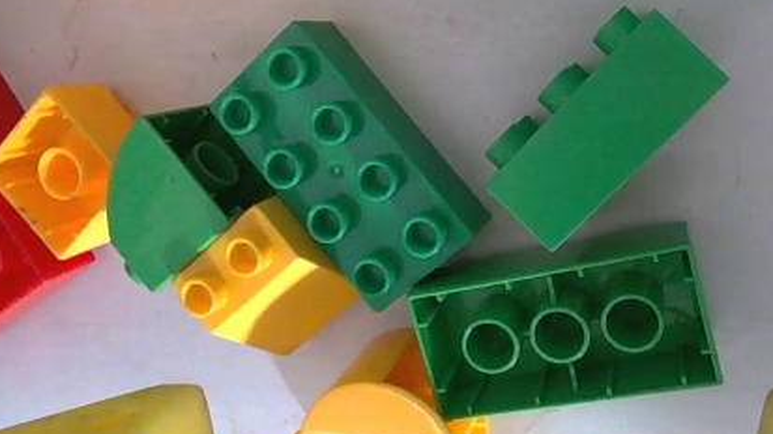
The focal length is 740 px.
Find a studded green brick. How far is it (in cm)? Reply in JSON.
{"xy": [350, 163], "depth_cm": 16.8}
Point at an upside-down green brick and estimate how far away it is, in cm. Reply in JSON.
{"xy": [566, 332], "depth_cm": 16.7}
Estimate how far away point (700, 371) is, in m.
0.156
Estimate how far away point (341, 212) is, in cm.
16.5
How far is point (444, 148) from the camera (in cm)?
18.1
